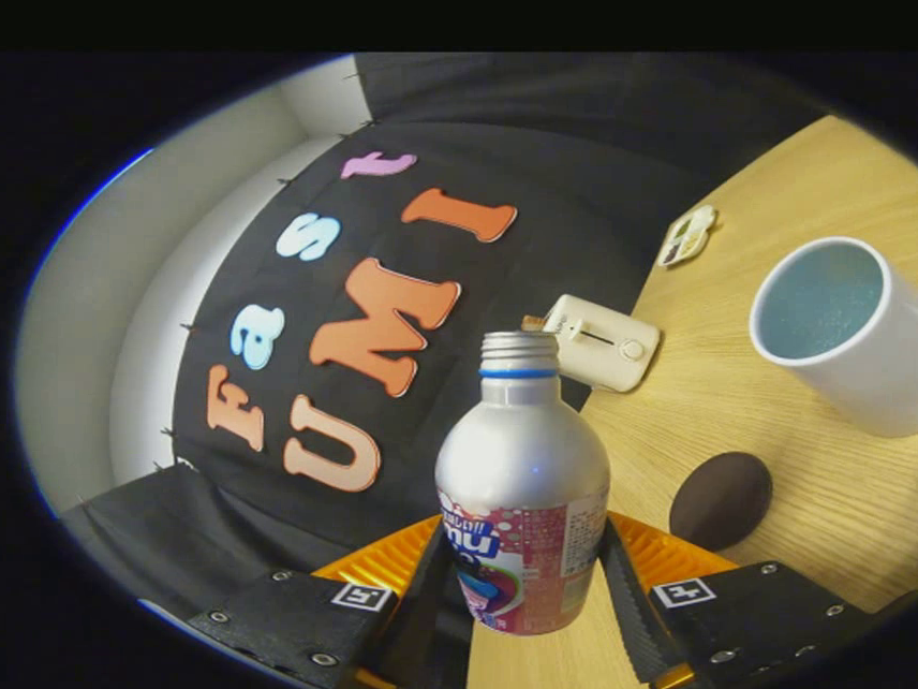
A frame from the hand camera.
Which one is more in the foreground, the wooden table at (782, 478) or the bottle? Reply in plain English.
I'd say the bottle.
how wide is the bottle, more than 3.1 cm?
yes
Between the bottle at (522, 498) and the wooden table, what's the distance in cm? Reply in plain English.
That's roughly 17.6 cm.
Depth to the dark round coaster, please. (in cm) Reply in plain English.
Depth: 21.1 cm.
